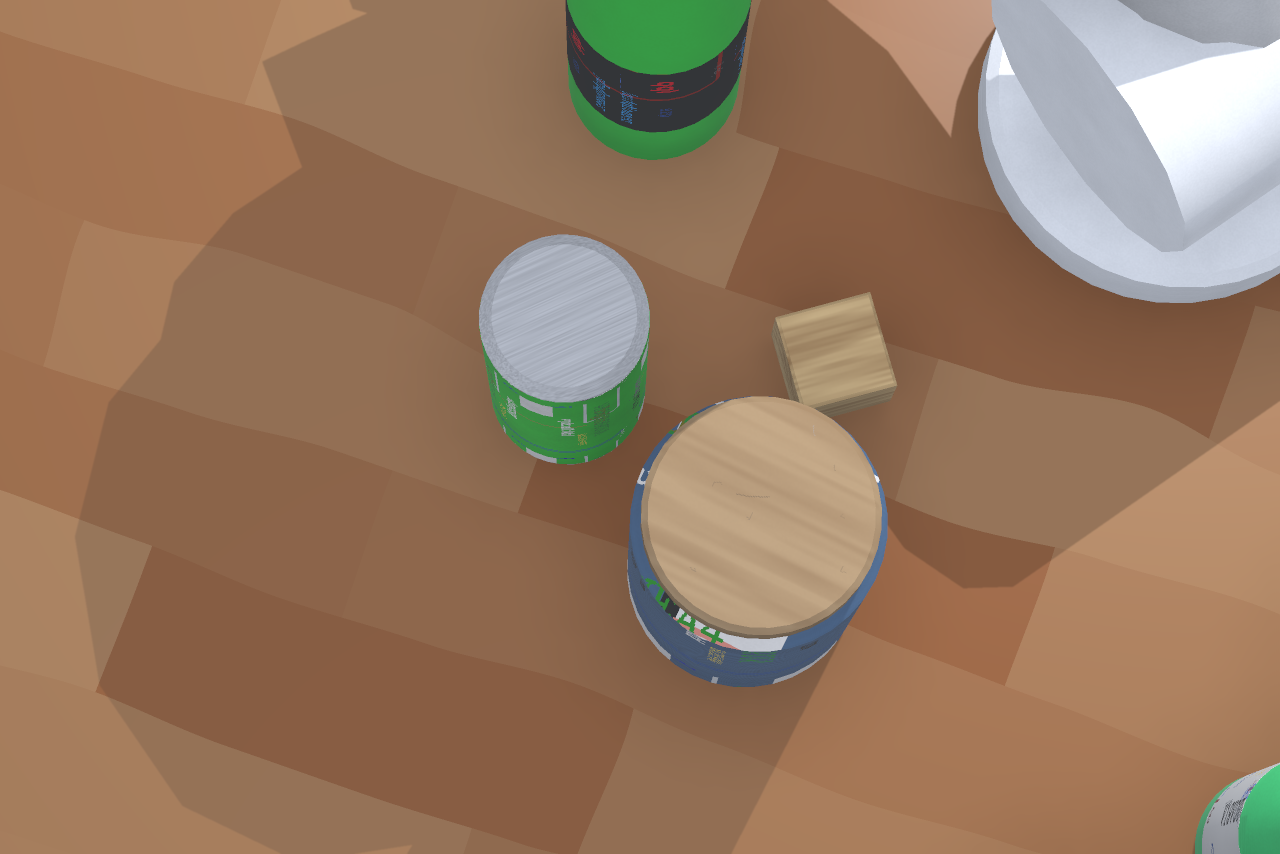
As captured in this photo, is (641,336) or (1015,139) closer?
(641,336)

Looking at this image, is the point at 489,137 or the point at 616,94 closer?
the point at 616,94

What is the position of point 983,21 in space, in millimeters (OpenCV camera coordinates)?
(121, -143, 1273)

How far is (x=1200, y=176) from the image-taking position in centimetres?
110.7

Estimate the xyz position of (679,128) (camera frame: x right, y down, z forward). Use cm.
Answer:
(1.3, -10.1, 122.3)

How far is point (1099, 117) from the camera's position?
44.42 inches

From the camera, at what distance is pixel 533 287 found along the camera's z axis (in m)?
1.12

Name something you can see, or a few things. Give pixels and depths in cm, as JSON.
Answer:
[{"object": "jar", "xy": [753, 540], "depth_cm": 109.6}]

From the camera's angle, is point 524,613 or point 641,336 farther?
point 524,613

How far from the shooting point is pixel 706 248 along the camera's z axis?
4.129 feet

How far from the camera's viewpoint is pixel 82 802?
48.23 inches

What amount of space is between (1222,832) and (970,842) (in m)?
0.09

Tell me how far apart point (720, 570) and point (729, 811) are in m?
0.16

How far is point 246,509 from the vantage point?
1242mm

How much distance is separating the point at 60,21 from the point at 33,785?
0.876 ft

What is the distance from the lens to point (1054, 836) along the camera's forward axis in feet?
4.02

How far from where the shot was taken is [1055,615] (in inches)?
48.77

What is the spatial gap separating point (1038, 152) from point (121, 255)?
1.044 ft
